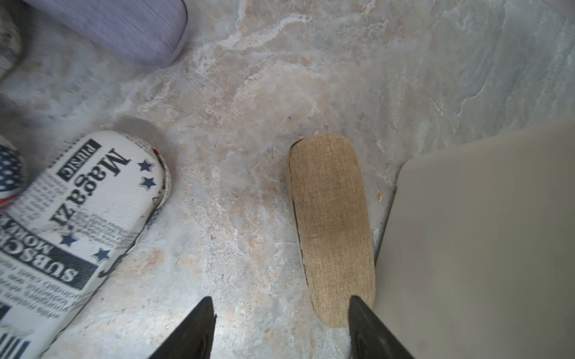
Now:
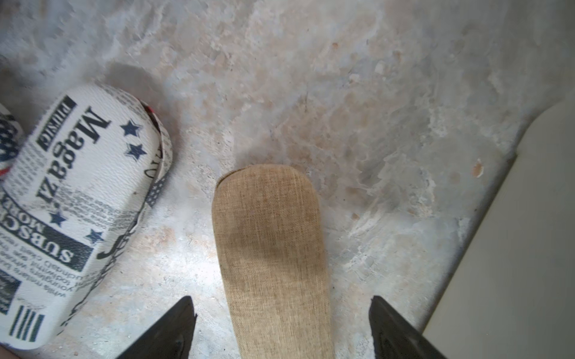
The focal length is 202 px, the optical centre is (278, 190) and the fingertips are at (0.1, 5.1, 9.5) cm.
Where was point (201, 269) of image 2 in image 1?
[186, 286]
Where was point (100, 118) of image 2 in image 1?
[122, 157]
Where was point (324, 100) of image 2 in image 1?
[284, 151]
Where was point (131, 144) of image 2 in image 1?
[145, 177]
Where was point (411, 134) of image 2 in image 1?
[338, 174]
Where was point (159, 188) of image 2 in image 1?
[157, 214]
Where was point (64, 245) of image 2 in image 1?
[69, 265]
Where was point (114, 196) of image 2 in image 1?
[125, 218]
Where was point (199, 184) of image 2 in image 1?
[189, 211]
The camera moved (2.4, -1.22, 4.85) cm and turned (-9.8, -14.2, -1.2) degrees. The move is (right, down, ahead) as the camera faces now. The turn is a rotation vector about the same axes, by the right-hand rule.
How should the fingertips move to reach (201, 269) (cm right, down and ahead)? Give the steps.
Same point in image 1: (186, 286)
Lens distortion: small
Without the rotation = (186, 286) rotated by (9.8, 14.2, 1.2) degrees = (244, 240)
Shift in x = 244 - 201 = 43 px
Pixels from centre = 244 - 278 = -34 px
Depth = (focal length × move right - pixels from centre × move ahead) / shift = (202 × 2.4 - (-34) × 4.85) / 43 = (484.8 - (-164.9)) / 43 = 649.7 / 43 = 15.1 cm
Right of the camera ≈ -5.7 cm
Down from the camera ≈ 5.5 cm
Offset = (right, down, depth) - fingertips = (-5.7, 5.5, 15.1) - (0.1, 5.1, 9.5) = (-5.8, 0.4, 5.6) cm
Between the fingers? no
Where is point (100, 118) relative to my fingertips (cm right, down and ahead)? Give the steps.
Same point in image 1: (122, 157)
Lens distortion: small
Without the rotation = (122, 157) rotated by (9.8, 14.2, 1.2) degrees = (187, 125)
Shift in x = 187 - 100 = 87 px
Pixels from centre = 187 - 278 = -91 px
Depth = (focal length × move right - pixels from centre × move ahead) / shift = (202 × 2.4 - (-91) × 4.85) / 87 = (484.8 - (-441.35)) / 87 = 926.15 / 87 = 10.6 cm
Right of the camera ≈ -9.3 cm
Down from the camera ≈ -3.5 cm
Offset = (right, down, depth) - fingertips = (-9.3, -3.5, 10.6) - (0.1, 5.1, 9.5) = (-9.4, -8.6, 1.1) cm
Between the fingers? no
